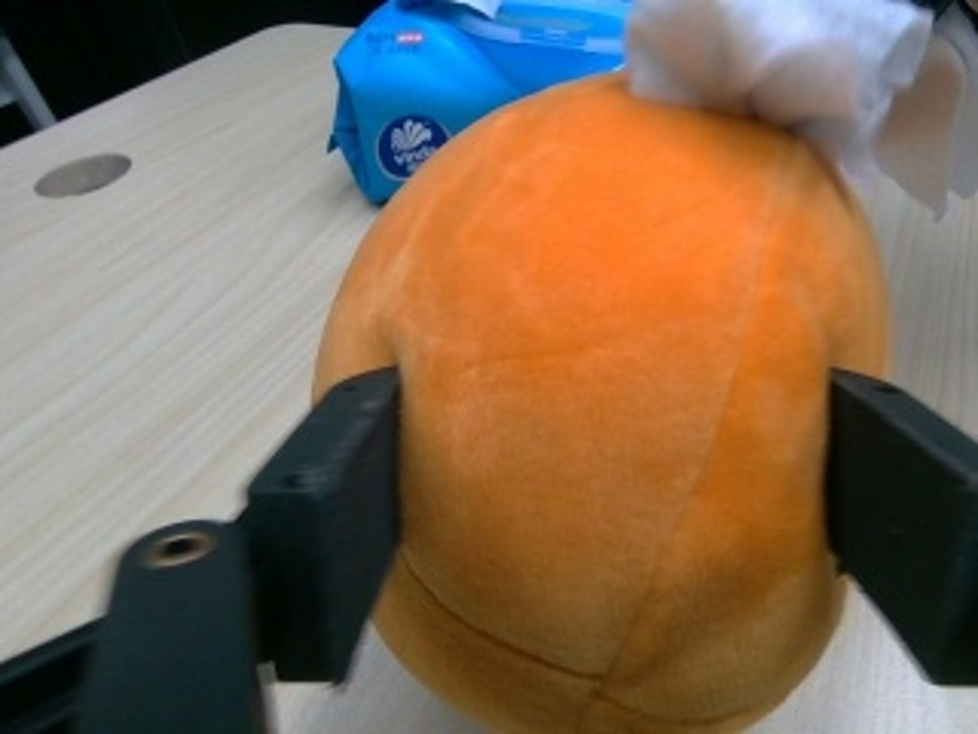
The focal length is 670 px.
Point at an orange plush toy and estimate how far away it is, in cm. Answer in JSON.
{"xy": [609, 289], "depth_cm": 8.0}
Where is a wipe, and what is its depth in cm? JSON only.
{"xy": [832, 68], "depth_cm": 10.3}
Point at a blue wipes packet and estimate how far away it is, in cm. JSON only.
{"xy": [438, 59], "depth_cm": 27.8}
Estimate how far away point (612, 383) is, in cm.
7.8
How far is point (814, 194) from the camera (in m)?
0.099
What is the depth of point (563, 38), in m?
0.282
